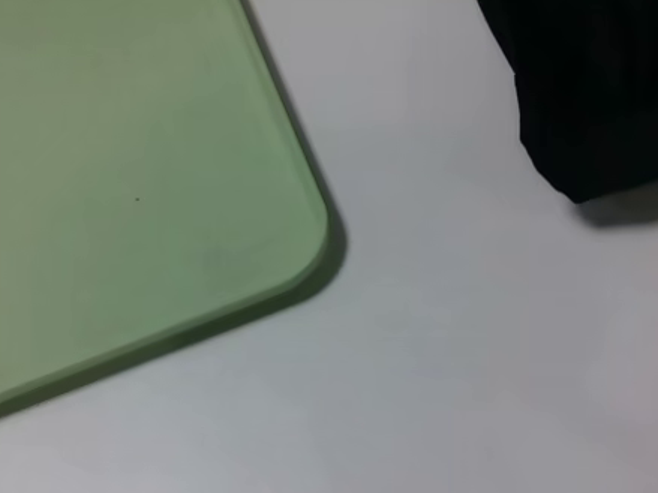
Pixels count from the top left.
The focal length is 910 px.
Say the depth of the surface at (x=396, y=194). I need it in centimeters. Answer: 41.5
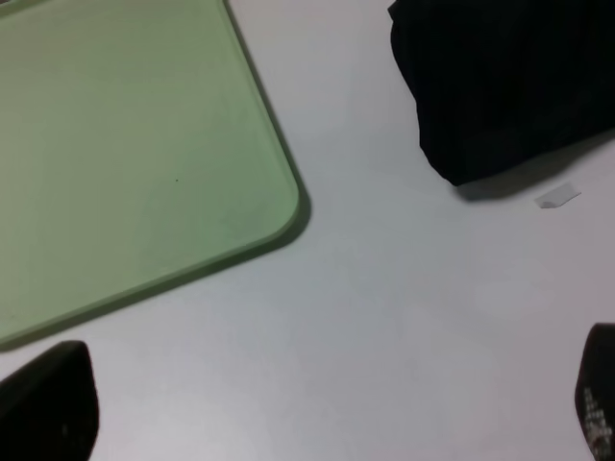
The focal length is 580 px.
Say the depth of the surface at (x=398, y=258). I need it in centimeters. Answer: 37.8
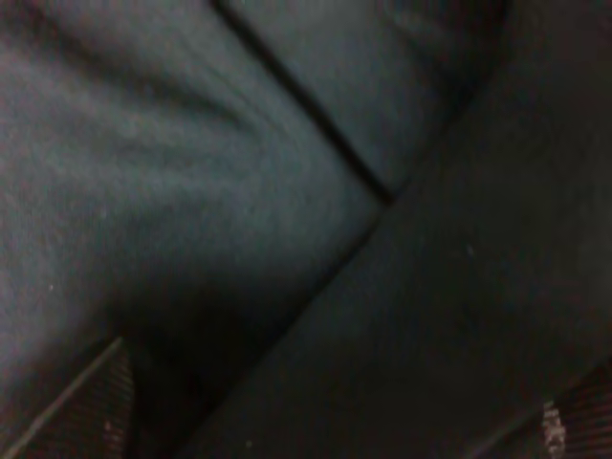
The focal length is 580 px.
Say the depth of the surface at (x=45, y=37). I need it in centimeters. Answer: 11.7
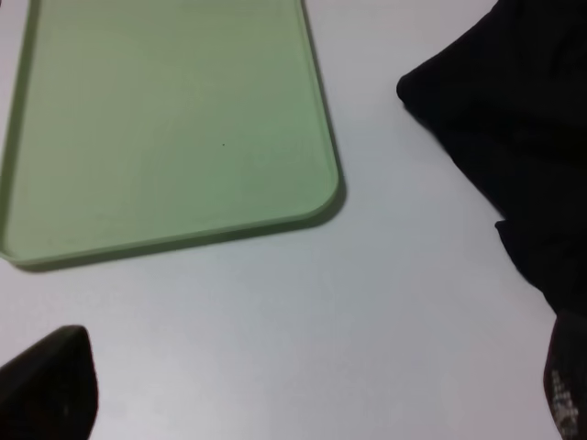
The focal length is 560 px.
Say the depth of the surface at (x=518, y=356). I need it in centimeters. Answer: 33.8
